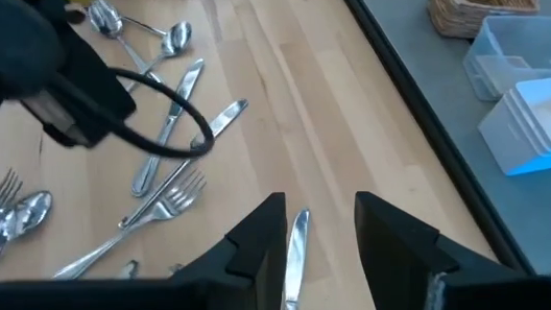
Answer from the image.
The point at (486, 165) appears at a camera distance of 145.1 cm.
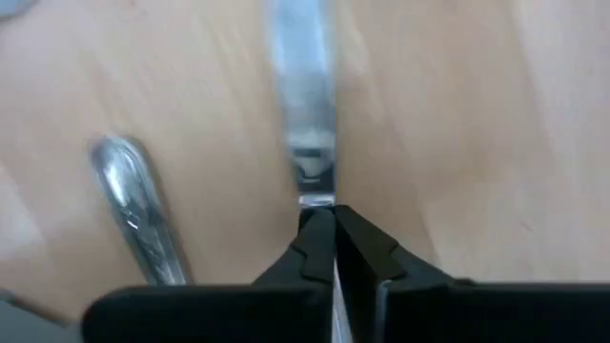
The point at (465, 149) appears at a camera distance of 10.1 cm.
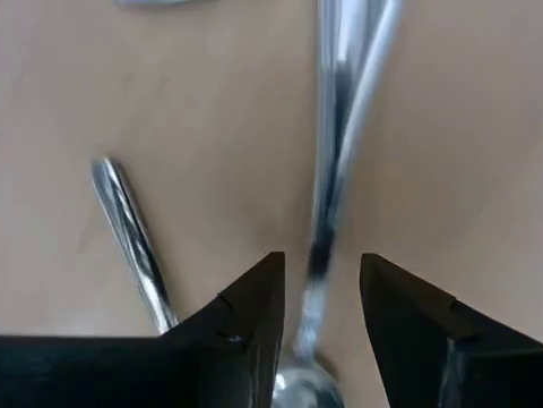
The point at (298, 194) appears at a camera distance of 12.0 cm.
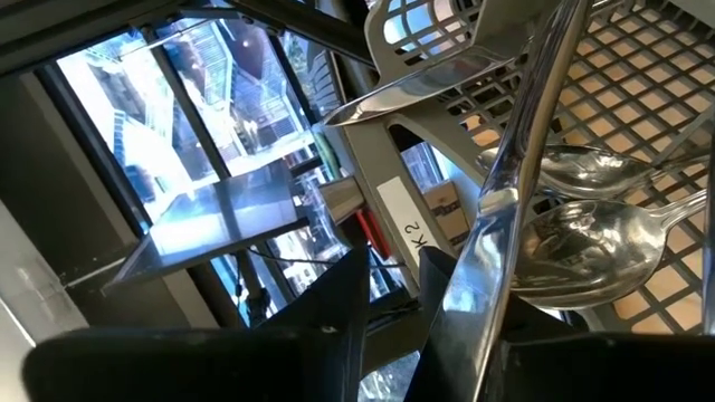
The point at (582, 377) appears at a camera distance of 4.8 cm.
